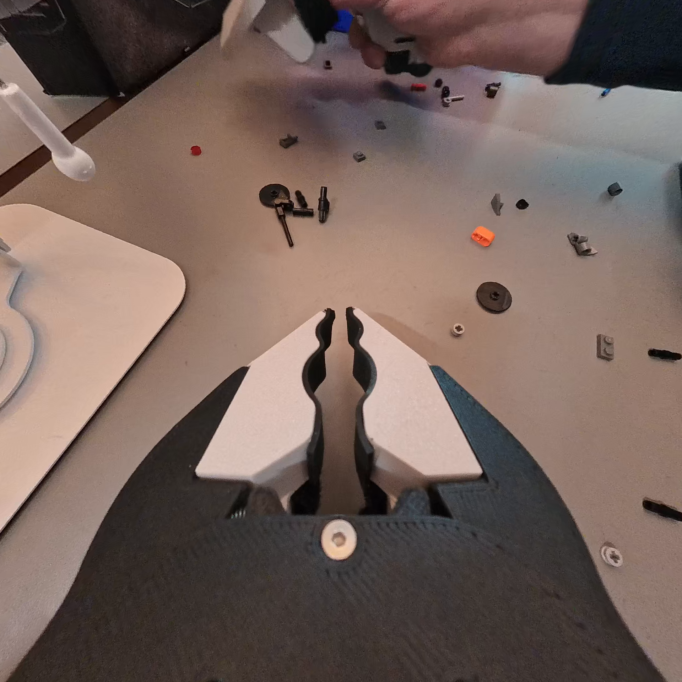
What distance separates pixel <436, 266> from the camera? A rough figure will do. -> about 8 inches
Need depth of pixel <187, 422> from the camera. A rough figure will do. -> about 3 inches
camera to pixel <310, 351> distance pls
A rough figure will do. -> about 4 inches
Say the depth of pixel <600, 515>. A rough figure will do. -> about 6 inches
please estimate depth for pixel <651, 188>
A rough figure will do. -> about 10 inches
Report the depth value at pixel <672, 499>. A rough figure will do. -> about 6 inches
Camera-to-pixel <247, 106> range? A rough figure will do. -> about 11 inches
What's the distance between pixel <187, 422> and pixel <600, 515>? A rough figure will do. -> about 8 inches
